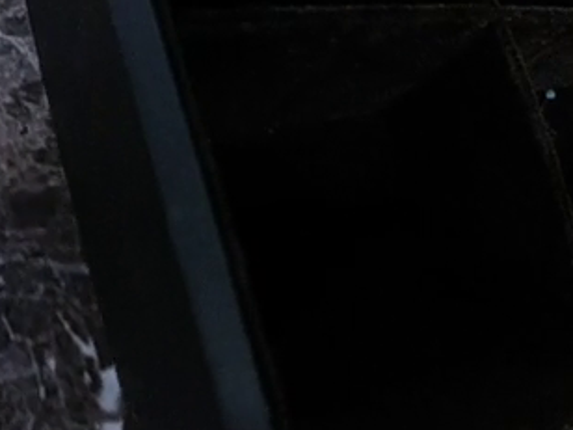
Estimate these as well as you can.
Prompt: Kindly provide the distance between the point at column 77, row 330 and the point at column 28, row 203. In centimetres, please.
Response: 3.1

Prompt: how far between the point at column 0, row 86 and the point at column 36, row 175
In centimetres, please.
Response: 2.4

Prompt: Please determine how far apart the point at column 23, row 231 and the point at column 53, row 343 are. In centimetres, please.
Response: 2.6

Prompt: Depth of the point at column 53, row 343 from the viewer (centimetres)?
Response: 13.2

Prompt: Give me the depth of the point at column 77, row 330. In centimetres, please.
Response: 13.5

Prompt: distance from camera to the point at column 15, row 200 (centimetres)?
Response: 13.6

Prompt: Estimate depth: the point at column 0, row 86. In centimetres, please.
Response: 14.0

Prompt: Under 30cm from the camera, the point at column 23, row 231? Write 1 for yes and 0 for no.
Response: 1

